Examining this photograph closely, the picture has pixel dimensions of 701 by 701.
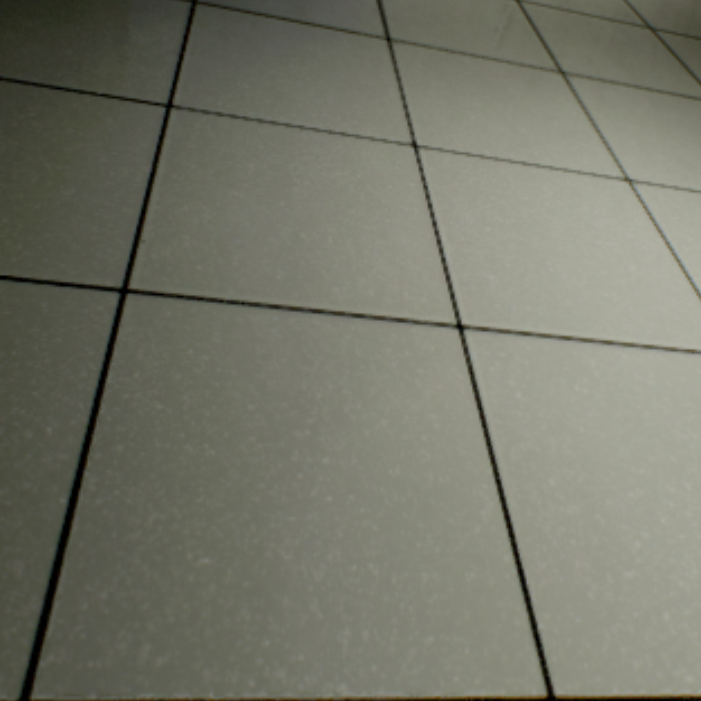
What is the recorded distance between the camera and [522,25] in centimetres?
204

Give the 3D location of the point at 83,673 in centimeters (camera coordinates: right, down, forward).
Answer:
(-24, 28, 72)

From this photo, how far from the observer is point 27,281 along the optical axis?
98 cm

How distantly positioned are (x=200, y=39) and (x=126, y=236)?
694 millimetres

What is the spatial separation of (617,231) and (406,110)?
0.52 m

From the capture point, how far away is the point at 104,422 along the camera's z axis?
34.6 inches

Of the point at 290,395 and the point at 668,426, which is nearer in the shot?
the point at 290,395

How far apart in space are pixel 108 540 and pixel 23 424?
17cm

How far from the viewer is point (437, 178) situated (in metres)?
1.38

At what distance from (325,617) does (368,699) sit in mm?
83

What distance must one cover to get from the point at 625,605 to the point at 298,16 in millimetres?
1484

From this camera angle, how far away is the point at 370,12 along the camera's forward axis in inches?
72.6

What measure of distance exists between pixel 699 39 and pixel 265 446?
2288 millimetres

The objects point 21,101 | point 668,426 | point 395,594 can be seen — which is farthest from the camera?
point 21,101

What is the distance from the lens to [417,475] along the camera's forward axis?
935 mm

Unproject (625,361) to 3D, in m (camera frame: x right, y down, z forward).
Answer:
(0.44, 0.01, 1.16)

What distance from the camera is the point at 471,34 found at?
74.7 inches

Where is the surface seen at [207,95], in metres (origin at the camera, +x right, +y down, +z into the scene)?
(-0.29, -0.52, 1.38)

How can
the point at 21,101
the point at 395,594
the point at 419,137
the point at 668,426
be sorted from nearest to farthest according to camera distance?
the point at 395,594 < the point at 668,426 < the point at 21,101 < the point at 419,137

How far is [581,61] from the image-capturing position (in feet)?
6.39

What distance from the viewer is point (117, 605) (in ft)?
2.50

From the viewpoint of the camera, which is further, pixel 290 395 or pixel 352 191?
pixel 352 191
